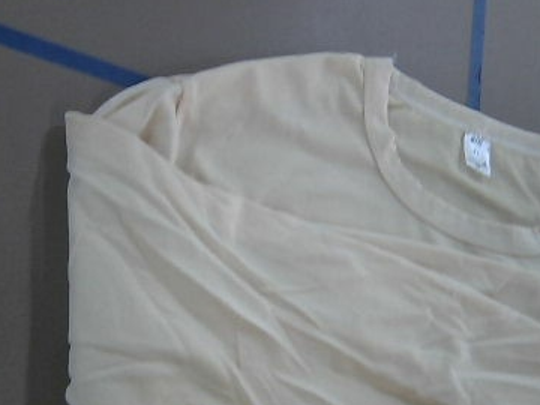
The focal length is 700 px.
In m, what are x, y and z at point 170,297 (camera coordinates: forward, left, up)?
(0.333, 0.048, -0.046)

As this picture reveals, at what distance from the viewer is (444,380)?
0.383m

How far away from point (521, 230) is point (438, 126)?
8.2 centimetres

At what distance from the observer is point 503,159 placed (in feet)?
1.437

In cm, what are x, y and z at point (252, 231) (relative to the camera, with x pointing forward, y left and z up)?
(36.1, 0.9, -1.5)

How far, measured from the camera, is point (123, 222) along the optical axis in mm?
333

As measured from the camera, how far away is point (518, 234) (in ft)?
1.410

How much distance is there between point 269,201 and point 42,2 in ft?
0.499

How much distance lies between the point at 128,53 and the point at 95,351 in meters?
0.154

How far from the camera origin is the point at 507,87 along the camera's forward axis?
464 mm

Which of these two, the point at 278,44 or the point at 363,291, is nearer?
the point at 363,291

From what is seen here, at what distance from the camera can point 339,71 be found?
1.330 ft

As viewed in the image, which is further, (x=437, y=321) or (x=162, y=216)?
(x=437, y=321)

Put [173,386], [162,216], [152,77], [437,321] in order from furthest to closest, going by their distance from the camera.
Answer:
1. [437,321]
2. [152,77]
3. [162,216]
4. [173,386]

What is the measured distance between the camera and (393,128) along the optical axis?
41.4cm

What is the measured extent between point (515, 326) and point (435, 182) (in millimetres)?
98

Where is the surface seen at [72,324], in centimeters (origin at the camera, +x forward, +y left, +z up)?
(30.5, 8.7, -5.4)

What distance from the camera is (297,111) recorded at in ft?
1.274

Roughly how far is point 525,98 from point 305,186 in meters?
0.185

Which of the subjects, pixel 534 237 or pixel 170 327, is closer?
pixel 170 327

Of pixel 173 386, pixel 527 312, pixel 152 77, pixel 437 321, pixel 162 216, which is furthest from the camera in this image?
pixel 527 312

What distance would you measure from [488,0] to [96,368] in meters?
0.351

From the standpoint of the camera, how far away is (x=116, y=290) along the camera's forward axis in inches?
12.75
